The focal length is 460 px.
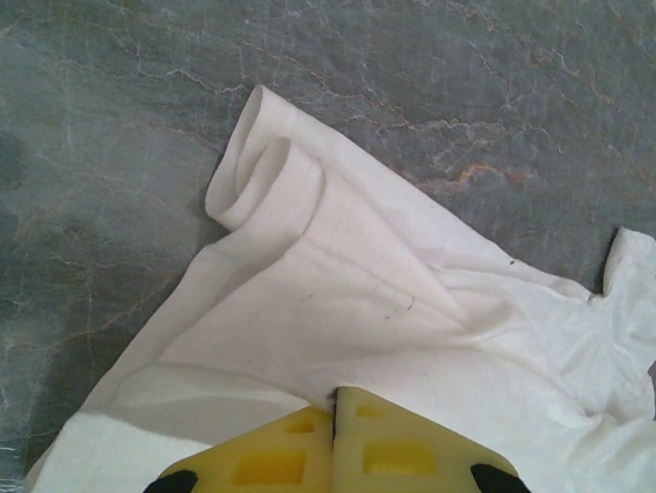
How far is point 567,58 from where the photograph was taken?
1.169ft

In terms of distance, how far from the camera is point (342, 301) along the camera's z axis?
23.6 centimetres

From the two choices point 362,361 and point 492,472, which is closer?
point 492,472

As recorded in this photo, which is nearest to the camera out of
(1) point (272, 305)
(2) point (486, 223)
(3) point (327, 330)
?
(1) point (272, 305)

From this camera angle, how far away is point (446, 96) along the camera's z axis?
278 millimetres

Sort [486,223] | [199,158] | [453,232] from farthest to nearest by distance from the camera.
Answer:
1. [486,223]
2. [453,232]
3. [199,158]

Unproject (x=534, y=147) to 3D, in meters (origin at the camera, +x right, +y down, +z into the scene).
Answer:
(0.158, -0.075, 0.347)

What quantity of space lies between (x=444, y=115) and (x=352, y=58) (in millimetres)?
77

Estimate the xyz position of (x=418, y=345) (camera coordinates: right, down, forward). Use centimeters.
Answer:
(5.6, 6.0, 27.9)

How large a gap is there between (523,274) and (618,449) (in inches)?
11.07

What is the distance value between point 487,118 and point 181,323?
235 millimetres

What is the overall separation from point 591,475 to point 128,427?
481mm

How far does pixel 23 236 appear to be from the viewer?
15.8 centimetres

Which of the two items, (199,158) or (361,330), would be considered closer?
(199,158)

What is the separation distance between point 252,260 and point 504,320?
20.9cm

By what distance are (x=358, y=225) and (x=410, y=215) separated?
50 millimetres

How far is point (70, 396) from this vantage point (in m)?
0.174

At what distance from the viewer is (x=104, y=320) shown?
0.178 metres

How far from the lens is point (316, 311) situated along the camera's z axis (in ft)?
0.754

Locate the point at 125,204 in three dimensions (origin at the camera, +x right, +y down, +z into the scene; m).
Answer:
(-0.079, -0.016, 0.177)

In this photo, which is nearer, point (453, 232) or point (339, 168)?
point (339, 168)

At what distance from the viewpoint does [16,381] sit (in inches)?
6.41

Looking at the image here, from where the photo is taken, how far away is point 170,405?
7.39 inches
